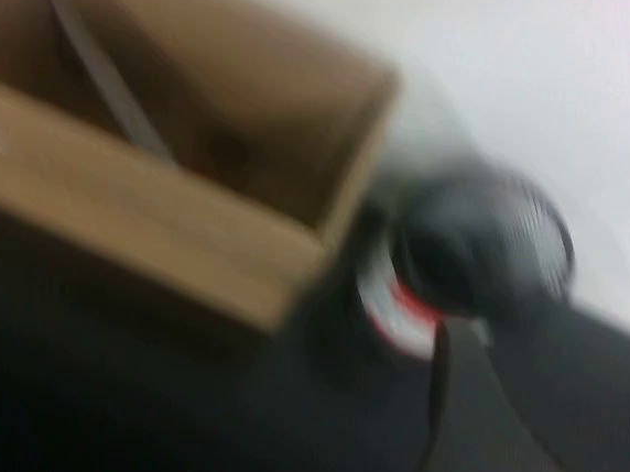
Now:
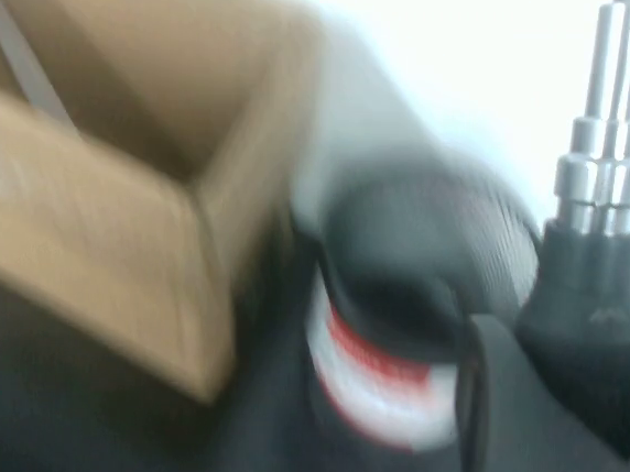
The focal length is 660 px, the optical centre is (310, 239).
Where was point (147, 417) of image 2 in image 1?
[192, 344]
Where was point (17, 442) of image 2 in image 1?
[88, 377]
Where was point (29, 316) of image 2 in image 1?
[70, 264]
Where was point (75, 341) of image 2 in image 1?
[117, 284]
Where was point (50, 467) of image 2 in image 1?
[121, 394]
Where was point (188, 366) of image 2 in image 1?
[223, 301]
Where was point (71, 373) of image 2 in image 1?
[120, 313]
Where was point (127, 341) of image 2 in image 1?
[164, 281]
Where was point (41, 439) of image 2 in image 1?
[108, 372]
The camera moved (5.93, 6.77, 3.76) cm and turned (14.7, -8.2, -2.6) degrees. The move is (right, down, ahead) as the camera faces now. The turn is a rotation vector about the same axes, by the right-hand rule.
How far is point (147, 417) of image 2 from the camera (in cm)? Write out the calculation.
Same point in image 1: (192, 344)
Lens distortion: small
Without the rotation = (192, 344) rotated by (-14.7, 8.2, 2.6) degrees = (274, 522)
Disparity in x = 274 − 147 = 127 px
Pixels from centre = 274 − 310 = -36 px
Depth = (focal length × move right − pixels from centre × move ahead) / disparity = (660 × 5.93 − (-36) × 3.76) / 127 = (3913.8 − (-135.36)) / 127 = 4049.16 / 127 = 31.9 cm
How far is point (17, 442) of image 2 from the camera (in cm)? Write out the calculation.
Same point in image 1: (88, 377)
Lens distortion: small
Without the rotation = (88, 377) rotated by (-14.7, 8.2, 2.6) degrees = (164, 550)
Disparity in x = 164 − 17 = 147 px
Pixels from centre = 164 − 310 = -146 px
Depth = (focal length × move right − pixels from centre × move ahead) / disparity = (660 × 5.93 − (-146) × 3.76) / 147 = (3913.8 − (-548.96)) / 147 = 4462.76 / 147 = 30.4 cm
